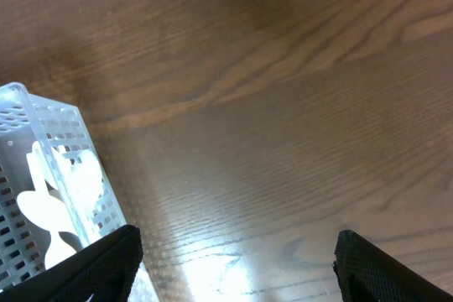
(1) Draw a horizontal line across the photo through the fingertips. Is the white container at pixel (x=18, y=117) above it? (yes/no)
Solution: yes
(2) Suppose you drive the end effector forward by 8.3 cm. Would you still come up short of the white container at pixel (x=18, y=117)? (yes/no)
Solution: yes
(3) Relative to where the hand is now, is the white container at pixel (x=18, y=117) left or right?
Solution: left
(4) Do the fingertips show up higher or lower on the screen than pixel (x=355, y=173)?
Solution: lower
